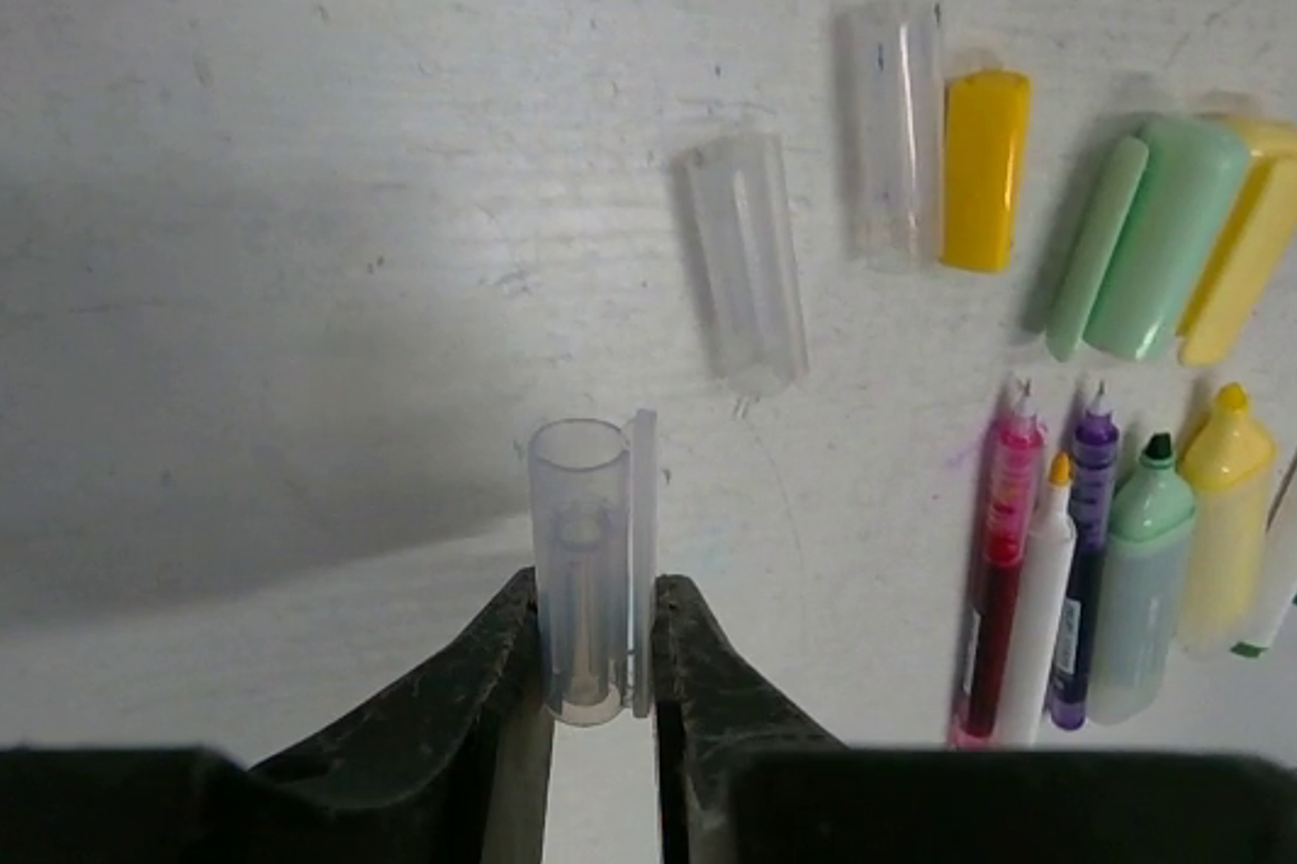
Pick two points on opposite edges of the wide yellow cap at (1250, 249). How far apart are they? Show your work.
Real size ≈ 4.4 cm
Edges: (1225, 356), (1281, 121)
Size in pixels = √((1281 - 1225)² + (356 - 121)²) = 242 px
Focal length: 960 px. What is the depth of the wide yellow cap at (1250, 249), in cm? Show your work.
Depth = focal length · real size / size in pixels = 960 · 4.4 / 242 = 17.5 cm
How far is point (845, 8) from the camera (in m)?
0.137
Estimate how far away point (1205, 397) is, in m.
0.228
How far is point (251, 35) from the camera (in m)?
0.110
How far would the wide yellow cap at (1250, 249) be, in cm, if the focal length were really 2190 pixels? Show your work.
Depth = focal length · real size / size in pixels = 2190 · 4.4 / 242 = 39.8 cm
